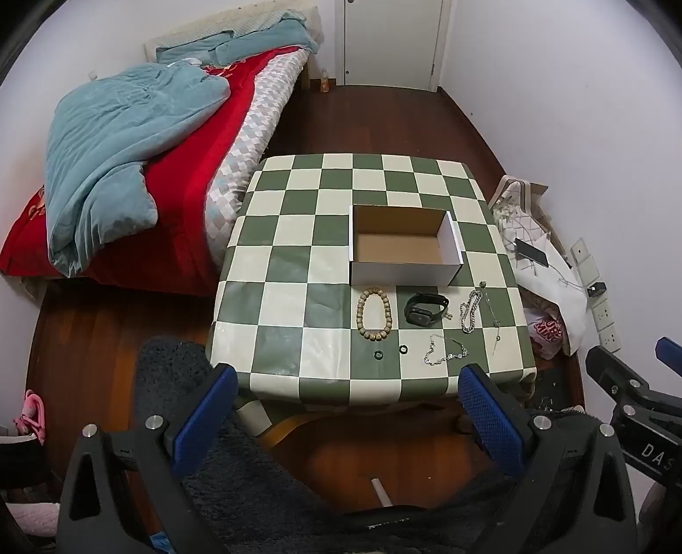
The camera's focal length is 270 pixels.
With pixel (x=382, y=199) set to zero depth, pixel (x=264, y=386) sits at -7.7 in.
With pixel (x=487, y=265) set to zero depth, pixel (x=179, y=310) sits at 17.3 in.
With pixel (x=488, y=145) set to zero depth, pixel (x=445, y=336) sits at -38.1 in.
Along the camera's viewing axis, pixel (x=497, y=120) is 47.8 in out.
